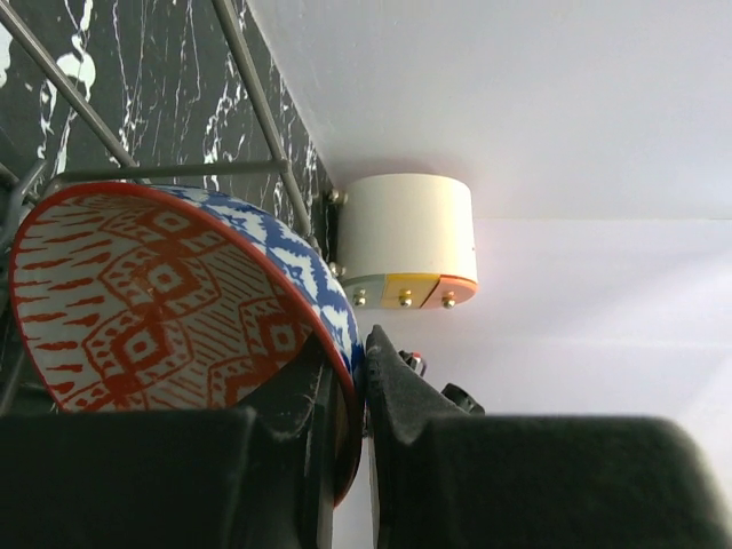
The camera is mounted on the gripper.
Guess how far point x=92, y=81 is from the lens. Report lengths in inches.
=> ~7.6 inches
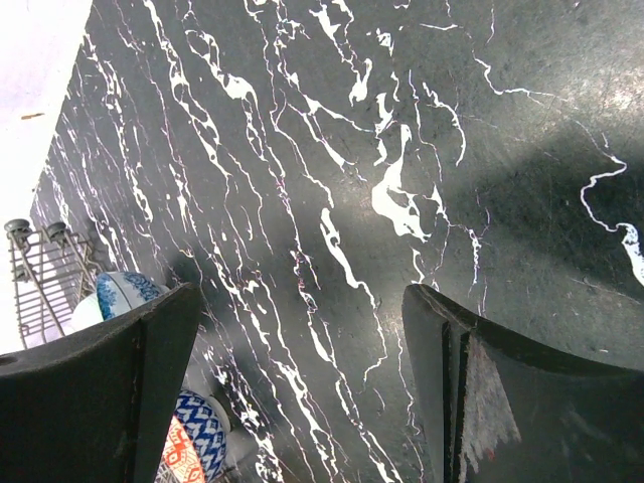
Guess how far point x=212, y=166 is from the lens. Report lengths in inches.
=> ~12.3 inches
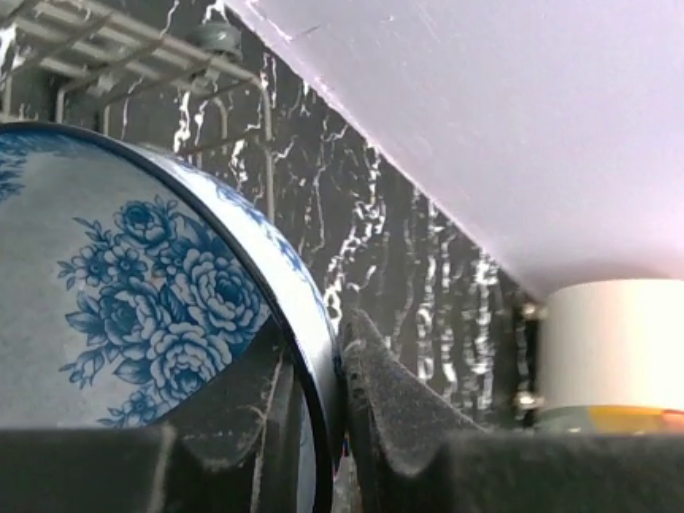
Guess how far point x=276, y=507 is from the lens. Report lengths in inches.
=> ~3.4 inches
